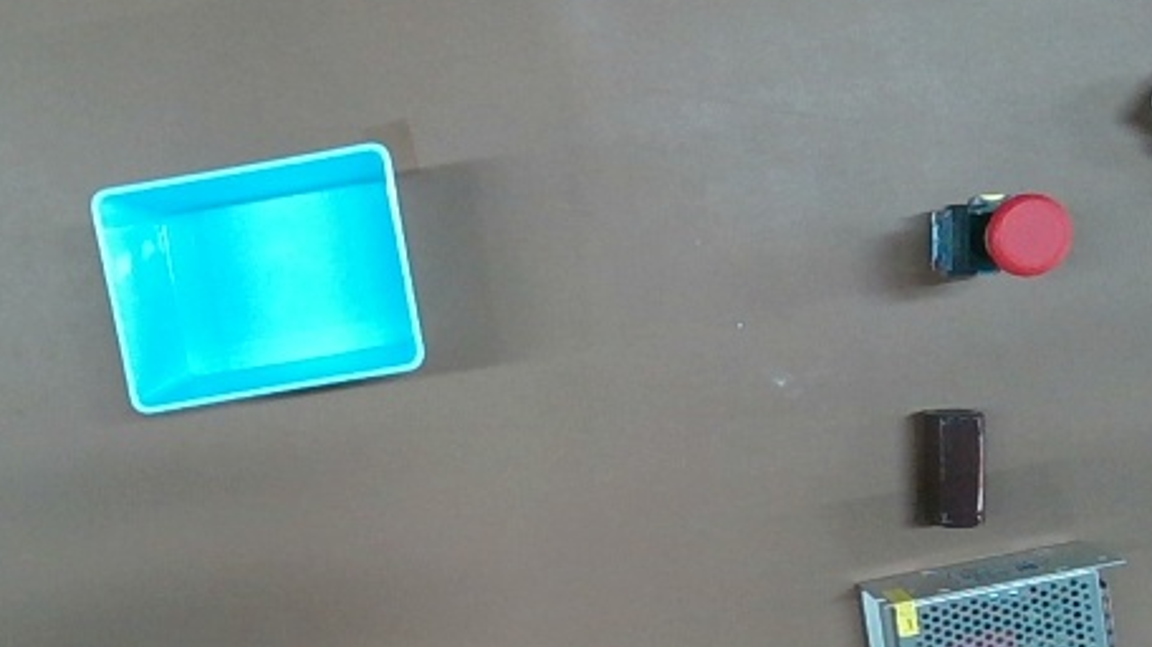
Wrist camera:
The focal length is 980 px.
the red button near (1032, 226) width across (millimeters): 40
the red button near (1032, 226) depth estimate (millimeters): 451
